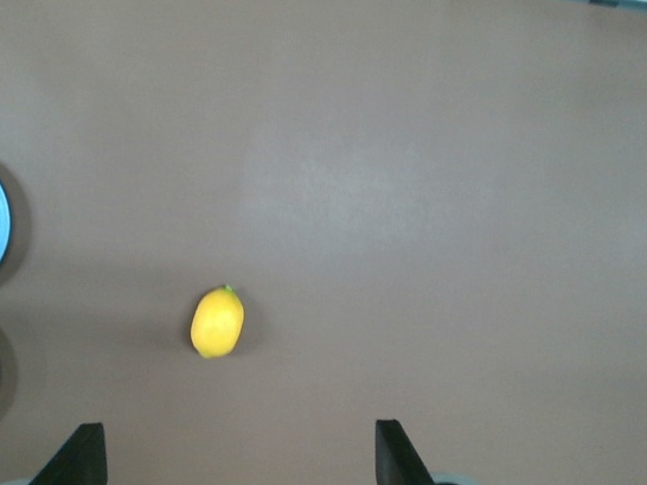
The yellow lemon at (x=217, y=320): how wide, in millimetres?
58 mm
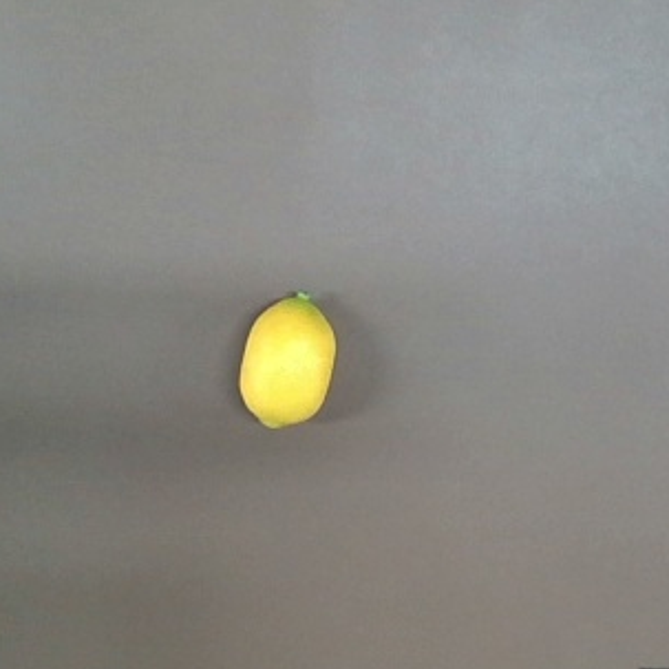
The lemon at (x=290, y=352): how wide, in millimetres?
59 mm
